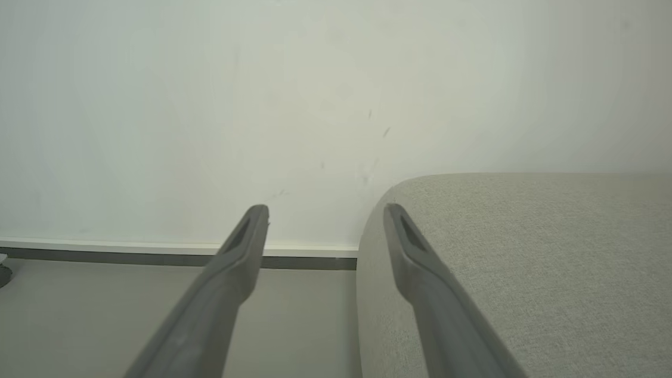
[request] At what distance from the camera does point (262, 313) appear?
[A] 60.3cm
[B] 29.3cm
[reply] [A]
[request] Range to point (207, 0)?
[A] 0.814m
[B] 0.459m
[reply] [B]
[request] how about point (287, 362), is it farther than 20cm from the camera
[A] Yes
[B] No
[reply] [A]
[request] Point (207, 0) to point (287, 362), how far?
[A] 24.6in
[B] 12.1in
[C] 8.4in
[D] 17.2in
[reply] [A]
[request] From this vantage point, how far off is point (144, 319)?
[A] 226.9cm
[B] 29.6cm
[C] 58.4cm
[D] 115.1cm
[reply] [C]
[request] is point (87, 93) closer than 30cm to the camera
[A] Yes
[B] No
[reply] [B]
